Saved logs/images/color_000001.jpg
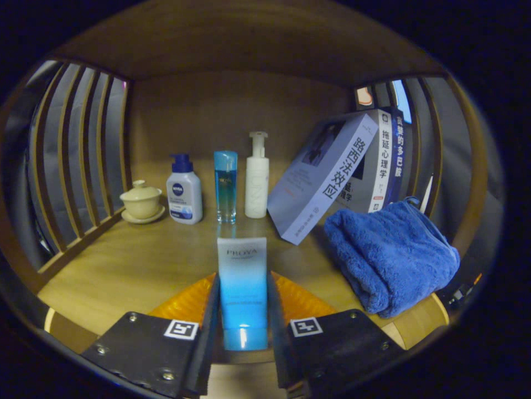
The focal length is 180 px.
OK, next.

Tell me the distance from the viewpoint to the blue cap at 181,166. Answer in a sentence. From where the picture was taken, the blue cap at 181,166 is about 269 millimeters away.
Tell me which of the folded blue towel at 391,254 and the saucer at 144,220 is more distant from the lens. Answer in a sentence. In terms of distance to the camera, between the folded blue towel at 391,254 and the saucer at 144,220 the larger belongs to the saucer.
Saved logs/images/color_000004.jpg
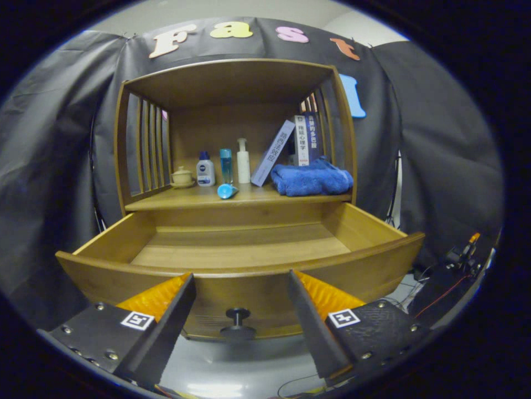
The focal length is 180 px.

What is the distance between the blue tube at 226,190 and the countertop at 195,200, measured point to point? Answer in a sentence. The distance separating the blue tube at 226,190 and the countertop at 195,200 is roughly 81 millimeters.
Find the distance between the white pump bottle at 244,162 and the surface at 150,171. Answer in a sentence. The 3D distance between the white pump bottle at 244,162 and the surface at 150,171 comes to 320 millimeters.
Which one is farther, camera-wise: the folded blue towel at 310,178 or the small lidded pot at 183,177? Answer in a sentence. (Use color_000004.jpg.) Between the folded blue towel at 310,178 and the small lidded pot at 183,177, the object deeper in the scene is the small lidded pot.
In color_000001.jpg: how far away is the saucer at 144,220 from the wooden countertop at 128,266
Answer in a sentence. The actual distance between the wooden countertop at 128,266 and the saucer at 144,220 is close to 129 millimeters.
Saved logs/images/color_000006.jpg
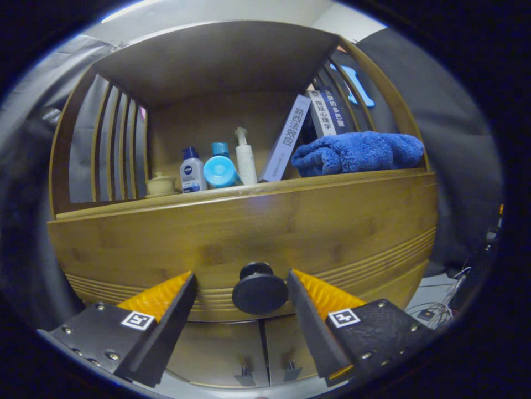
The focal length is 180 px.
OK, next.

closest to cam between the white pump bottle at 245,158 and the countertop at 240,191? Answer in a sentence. Between the white pump bottle at 245,158 and the countertop at 240,191, the one that comes first in depth is the countertop.
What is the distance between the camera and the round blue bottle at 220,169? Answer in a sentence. The round blue bottle at 220,169 appears at a camera distance of 166 millimeters.
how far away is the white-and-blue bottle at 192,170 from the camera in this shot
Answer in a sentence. From where the picture was taken, the white-and-blue bottle at 192,170 is about 397 millimeters away.
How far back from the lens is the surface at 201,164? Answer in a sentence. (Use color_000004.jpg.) The estimated depth of the surface at 201,164 from the camera is 587 millimeters.
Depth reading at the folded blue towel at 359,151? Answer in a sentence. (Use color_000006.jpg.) The folded blue towel at 359,151 sits 177 millimeters from the camera.
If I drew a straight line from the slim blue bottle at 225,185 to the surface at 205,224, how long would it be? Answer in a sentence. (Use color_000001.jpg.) Measured in 3D, the distance from the slim blue bottle at 225,185 to the surface at 205,224 is 88 millimeters.
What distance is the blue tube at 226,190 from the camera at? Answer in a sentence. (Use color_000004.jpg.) The camera sees the blue tube at 226,190 at a depth of 374 millimeters.
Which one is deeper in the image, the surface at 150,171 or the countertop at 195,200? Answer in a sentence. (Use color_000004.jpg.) Of the countertop at 195,200 and the surface at 150,171, the more distant from the viewpoint is the surface at 150,171.
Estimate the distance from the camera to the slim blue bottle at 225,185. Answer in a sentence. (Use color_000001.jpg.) The distance between the lens and the slim blue bottle at 225,185 is 300 millimeters.
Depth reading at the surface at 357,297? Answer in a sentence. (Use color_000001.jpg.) The surface at 357,297 sits 151 millimeters from the camera.
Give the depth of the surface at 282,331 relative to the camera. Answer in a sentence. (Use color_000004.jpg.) The surface at 282,331 is at a depth of 188 millimeters.
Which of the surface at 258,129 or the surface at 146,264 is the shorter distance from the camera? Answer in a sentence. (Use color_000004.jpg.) Between the surface at 258,129 and the surface at 146,264, the one more in the foreground is the surface at 146,264.
